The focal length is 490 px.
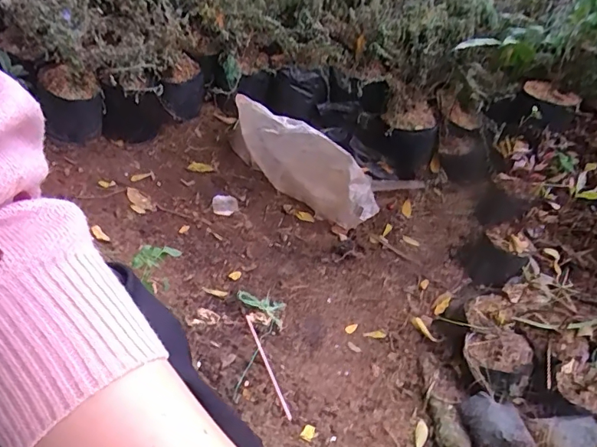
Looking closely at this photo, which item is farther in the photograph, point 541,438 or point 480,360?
point 480,360

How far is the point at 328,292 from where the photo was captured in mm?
1146

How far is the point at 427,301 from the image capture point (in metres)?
1.155

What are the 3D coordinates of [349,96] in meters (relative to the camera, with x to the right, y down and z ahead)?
(0.153, -0.386, 1.493)

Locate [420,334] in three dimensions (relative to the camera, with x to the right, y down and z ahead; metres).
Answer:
(0.262, 0.238, 1.064)

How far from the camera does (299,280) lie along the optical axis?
44.99 inches

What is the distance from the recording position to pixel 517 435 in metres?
0.807

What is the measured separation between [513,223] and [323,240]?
449 millimetres

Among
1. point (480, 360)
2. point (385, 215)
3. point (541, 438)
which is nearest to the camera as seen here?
point (541, 438)

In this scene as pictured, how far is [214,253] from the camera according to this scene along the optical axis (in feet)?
3.699

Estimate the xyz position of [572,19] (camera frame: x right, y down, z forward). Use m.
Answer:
(0.673, -0.502, 1.230)

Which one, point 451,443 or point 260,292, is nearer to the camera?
point 451,443

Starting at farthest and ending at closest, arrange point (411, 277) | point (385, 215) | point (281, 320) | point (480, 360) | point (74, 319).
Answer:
1. point (385, 215)
2. point (411, 277)
3. point (281, 320)
4. point (480, 360)
5. point (74, 319)

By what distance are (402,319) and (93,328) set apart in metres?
0.983

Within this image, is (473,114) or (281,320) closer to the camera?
(281,320)

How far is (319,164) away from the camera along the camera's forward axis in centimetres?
119.3

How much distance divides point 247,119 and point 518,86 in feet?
2.547

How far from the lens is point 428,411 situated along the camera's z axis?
0.912 meters

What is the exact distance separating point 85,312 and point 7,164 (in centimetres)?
7.7

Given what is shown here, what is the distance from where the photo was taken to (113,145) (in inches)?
50.15

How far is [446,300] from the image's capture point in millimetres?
1133

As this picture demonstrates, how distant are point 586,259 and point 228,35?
1.048 meters

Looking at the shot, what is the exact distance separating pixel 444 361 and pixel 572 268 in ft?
1.259
